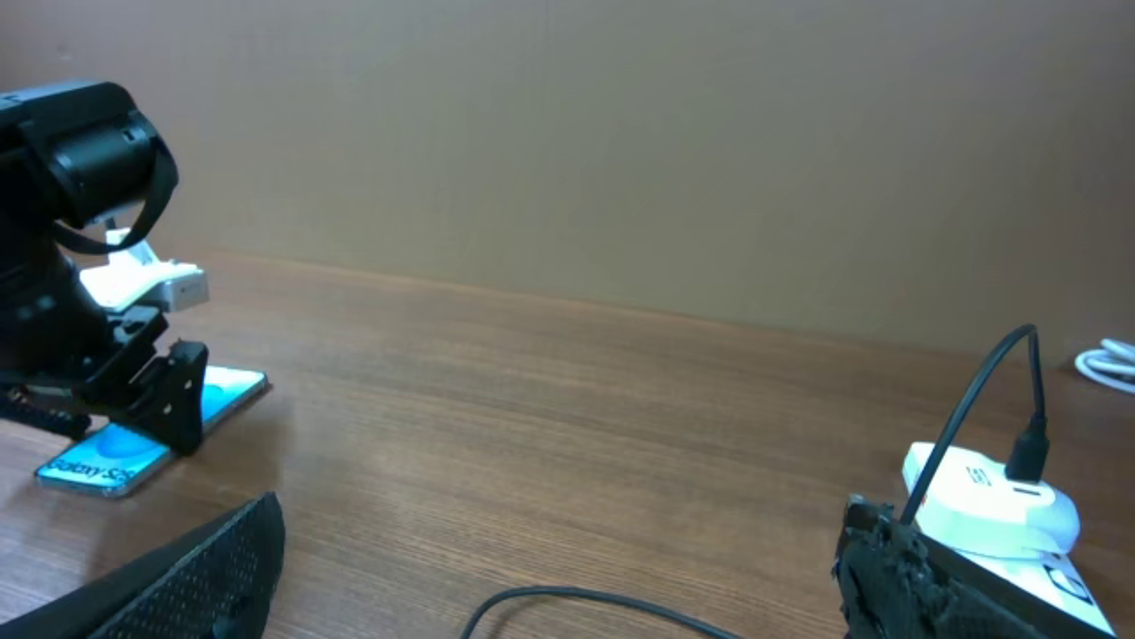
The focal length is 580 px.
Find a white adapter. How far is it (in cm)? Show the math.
Position in the image: (990, 515)
Opposite edges: (983, 554), (1016, 483)
Apparent size = √((1016 − 983)² + (554 − 483)²) = 78 px
True size ≈ 4.1 cm
Distance from the camera = focal length × true size ÷ apparent size = 580 × 4.1 ÷ 78 = 30.5 cm
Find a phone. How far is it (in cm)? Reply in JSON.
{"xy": [116, 458], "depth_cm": 37.0}
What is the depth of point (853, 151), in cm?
51.4
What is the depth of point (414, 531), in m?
0.336
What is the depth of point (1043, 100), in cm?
46.2
